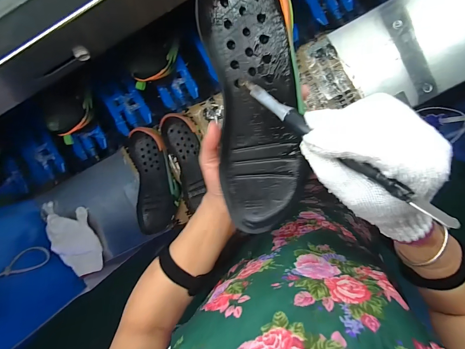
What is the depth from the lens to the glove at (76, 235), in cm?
70.8
